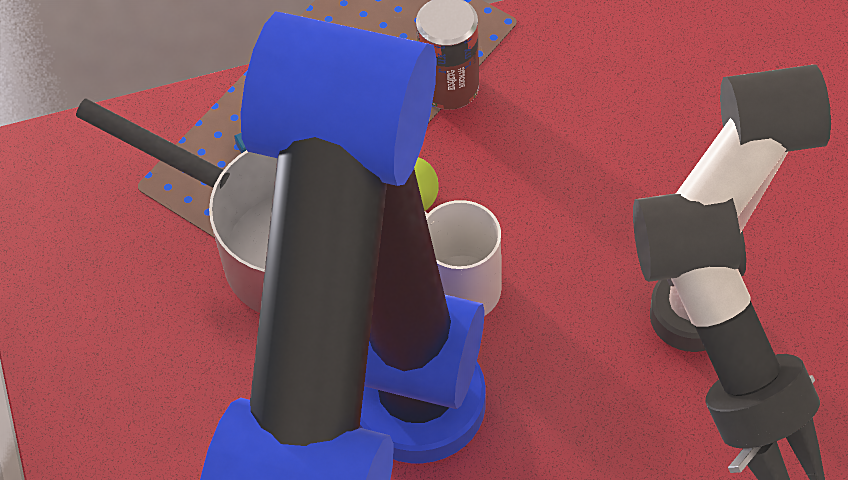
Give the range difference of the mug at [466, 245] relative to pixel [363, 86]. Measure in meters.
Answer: 0.73 meters
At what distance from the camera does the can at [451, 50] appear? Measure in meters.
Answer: 2.12 meters
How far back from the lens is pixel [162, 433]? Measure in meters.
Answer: 2.01 meters
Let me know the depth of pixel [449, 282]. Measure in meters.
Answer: 2.00 meters
